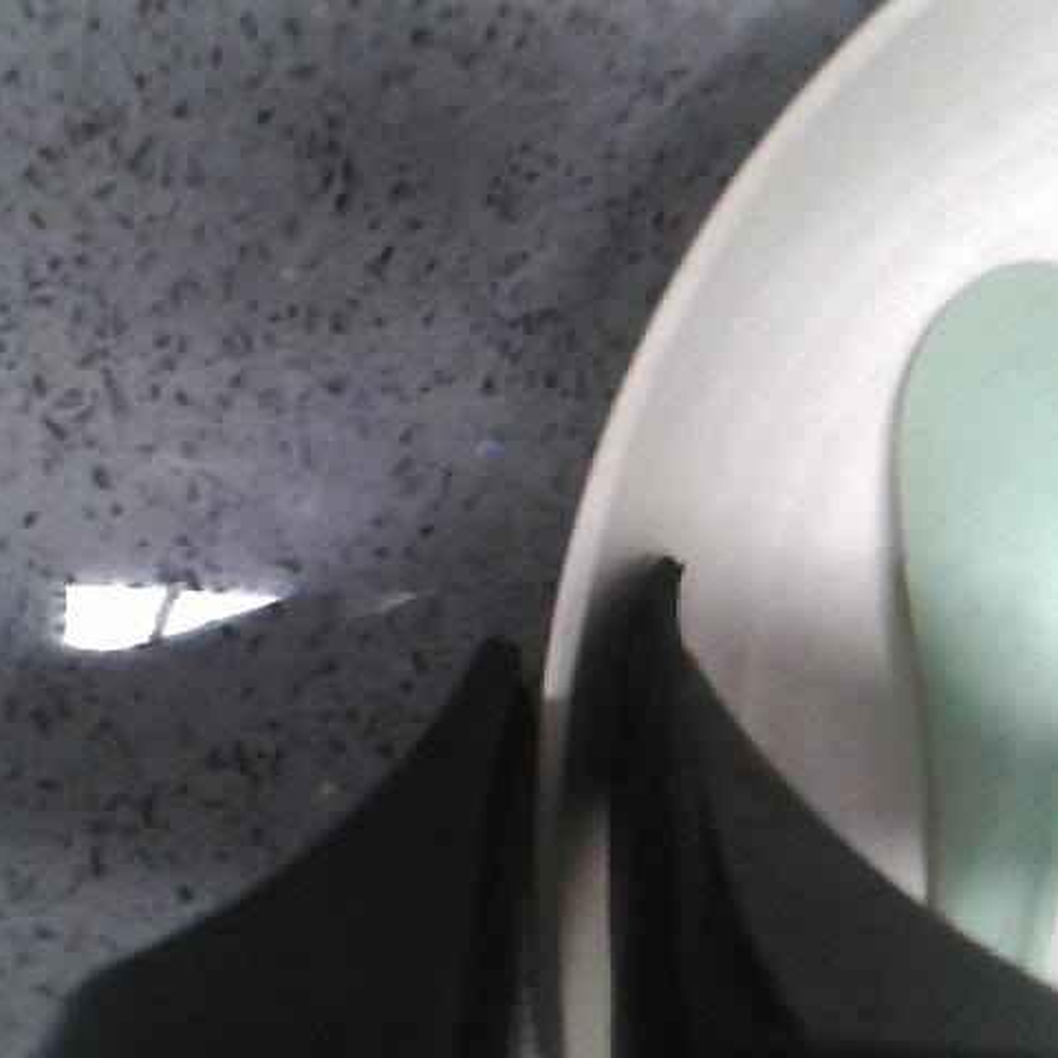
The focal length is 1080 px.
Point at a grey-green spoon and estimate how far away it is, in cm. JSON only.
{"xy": [1045, 457], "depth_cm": 14.5}
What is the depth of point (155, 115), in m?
0.13
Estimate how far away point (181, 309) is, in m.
0.13
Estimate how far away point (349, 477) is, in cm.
13.2
